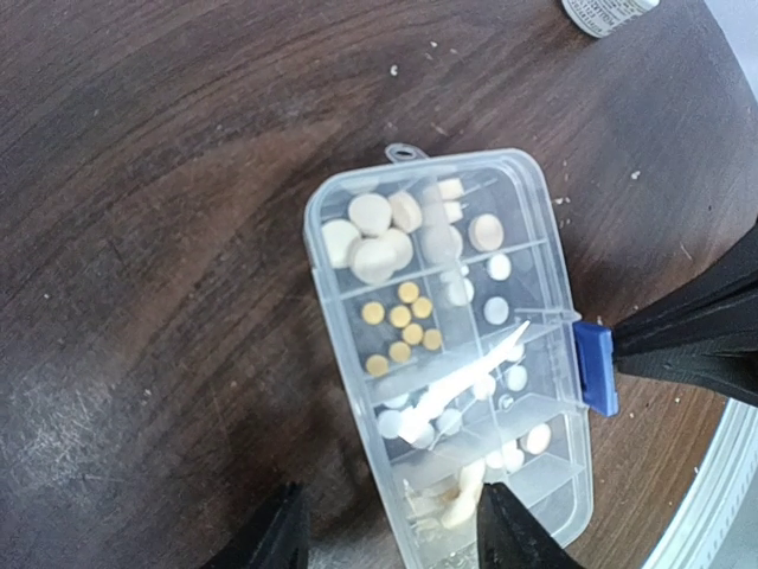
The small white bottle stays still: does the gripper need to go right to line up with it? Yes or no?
yes
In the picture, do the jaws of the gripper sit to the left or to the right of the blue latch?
left
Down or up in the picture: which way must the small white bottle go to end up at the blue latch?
down
